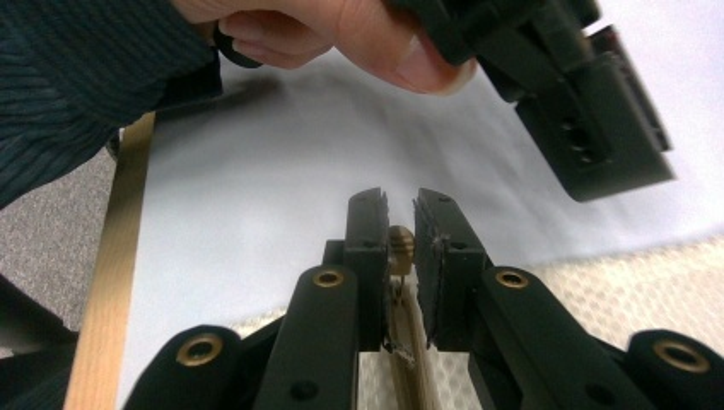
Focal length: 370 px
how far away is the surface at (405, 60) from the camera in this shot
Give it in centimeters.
about 9.6 cm

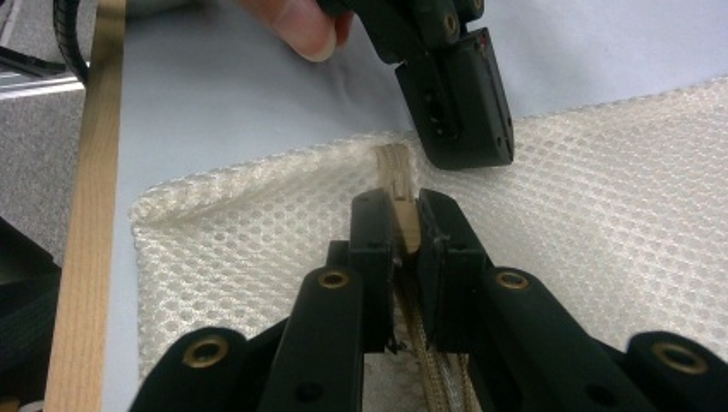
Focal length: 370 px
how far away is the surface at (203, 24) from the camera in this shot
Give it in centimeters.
about 16.7 cm

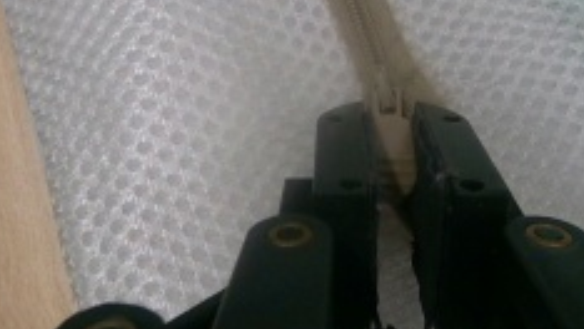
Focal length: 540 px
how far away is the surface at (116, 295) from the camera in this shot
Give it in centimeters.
about 10.9 cm

